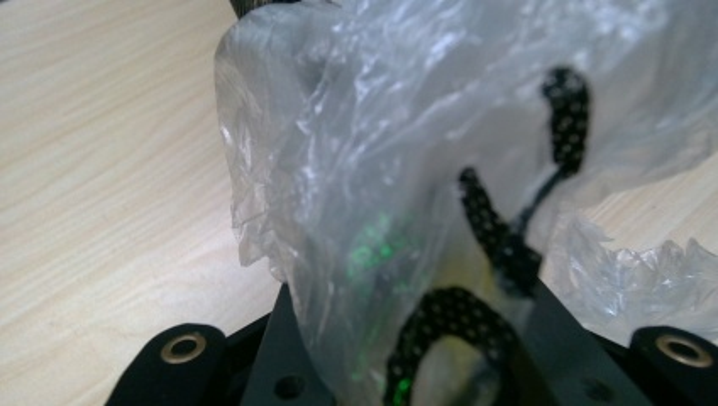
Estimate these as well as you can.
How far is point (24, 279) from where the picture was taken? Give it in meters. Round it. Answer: Approx. 0.22 m.
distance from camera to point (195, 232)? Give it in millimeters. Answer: Approx. 224 mm.
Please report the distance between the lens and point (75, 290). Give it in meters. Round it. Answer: Approx. 0.21 m.
